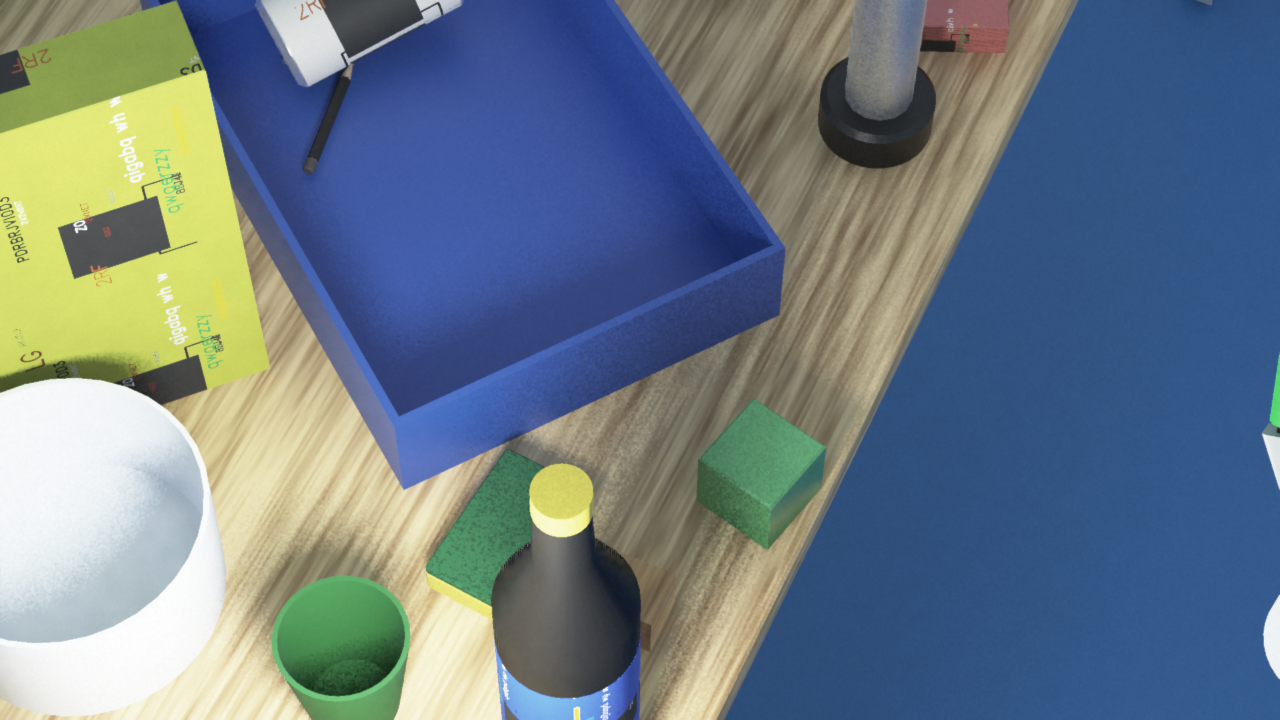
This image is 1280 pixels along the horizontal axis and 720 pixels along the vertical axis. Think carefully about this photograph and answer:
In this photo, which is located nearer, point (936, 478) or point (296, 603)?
point (296, 603)

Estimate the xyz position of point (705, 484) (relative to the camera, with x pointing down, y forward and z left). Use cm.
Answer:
(7.3, 157.4, -3.8)

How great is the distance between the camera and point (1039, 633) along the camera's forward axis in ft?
8.078

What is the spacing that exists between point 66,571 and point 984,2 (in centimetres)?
69.5

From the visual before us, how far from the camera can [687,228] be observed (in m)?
1.699

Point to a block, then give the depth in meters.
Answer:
(760, 473), 1.549 meters

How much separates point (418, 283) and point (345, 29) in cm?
17.1

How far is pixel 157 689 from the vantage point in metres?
1.533

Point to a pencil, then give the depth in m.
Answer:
[328, 121], 1.732 m

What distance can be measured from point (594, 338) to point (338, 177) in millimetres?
243

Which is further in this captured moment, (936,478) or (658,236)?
(936,478)

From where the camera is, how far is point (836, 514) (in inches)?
99.43

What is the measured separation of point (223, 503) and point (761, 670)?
93.8 centimetres

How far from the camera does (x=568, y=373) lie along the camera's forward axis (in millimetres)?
1592

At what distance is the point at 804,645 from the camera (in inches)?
96.64

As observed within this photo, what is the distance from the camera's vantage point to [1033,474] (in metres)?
2.549

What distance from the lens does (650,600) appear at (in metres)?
1.526

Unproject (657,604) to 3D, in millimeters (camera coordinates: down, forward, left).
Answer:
(139, 1525, -10)

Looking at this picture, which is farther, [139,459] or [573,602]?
[139,459]
